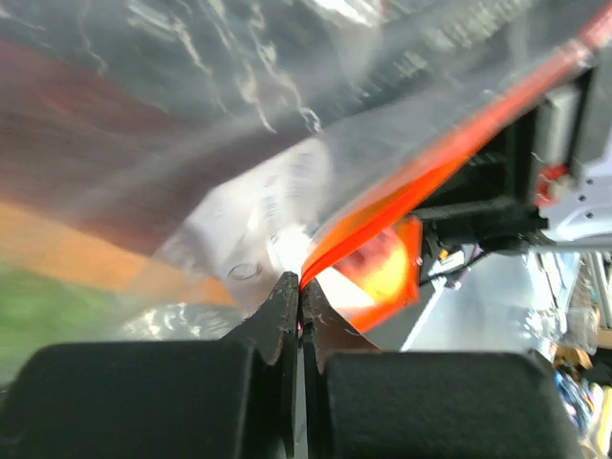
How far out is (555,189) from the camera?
12.5cm

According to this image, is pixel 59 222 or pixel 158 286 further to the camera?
pixel 158 286

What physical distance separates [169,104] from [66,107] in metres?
0.06

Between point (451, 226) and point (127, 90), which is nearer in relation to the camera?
point (127, 90)

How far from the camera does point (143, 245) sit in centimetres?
25.5

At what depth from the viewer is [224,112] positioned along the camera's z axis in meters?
0.28

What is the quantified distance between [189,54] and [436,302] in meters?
0.43

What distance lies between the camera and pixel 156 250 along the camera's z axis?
0.26 meters

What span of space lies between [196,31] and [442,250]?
1.346 feet

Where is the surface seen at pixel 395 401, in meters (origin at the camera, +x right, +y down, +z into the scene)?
(0.008, 0.015, 0.033)

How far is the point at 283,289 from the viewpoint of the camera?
0.389 ft

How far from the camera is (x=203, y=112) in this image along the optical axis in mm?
273

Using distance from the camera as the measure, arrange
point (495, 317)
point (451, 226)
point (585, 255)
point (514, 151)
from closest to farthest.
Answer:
point (514, 151), point (451, 226), point (495, 317), point (585, 255)

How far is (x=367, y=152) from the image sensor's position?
13.8cm

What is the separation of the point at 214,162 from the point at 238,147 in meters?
0.02

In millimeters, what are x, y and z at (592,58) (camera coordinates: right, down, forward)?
(71, -43, 92)

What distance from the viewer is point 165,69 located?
25.9 centimetres

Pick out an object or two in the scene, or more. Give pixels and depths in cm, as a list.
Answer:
- orange-red zip strip (431, 176): 13.2 cm
